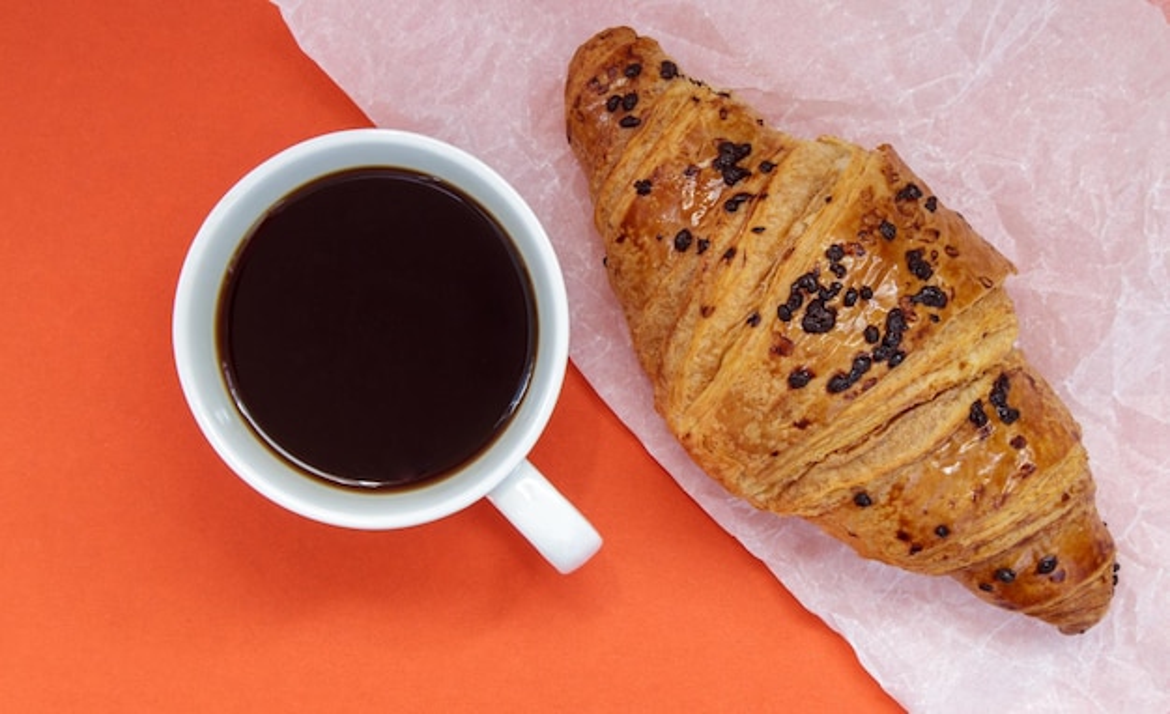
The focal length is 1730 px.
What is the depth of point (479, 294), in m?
0.386
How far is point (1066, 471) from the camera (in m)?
0.370
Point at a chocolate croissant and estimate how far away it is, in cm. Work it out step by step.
Location: (834, 337)
Edge pixels: (570, 68), (1098, 617)
Apparent size = sqrt((1098 - 570)^2 + (617 - 68)^2) = 762 px
Physical size ≈ 16.2 cm
Distance = focal length * physical size / apparent size = 1730 * 16.2 / 762 = 36.8 cm
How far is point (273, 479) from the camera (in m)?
0.373
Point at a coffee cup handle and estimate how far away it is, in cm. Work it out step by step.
Location: (546, 518)
Edge pixels: (505, 479), (587, 559)
Apparent size = sqrt((587 - 505)^2 + (559 - 479)^2) = 115 px
Physical size ≈ 2.5 cm
Distance = focal length * physical size / apparent size = 1730 * 2.5 / 115 = 37.6 cm
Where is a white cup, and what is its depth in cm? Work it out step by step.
Location: (468, 477)
Edge pixels: (232, 189), (580, 563)
Apparent size = sqrt((580 - 232)^2 + (563 - 189)^2) = 511 px
Physical size ≈ 11.0 cm
Distance = focal length * physical size / apparent size = 1730 * 11.0 / 511 = 37.2 cm
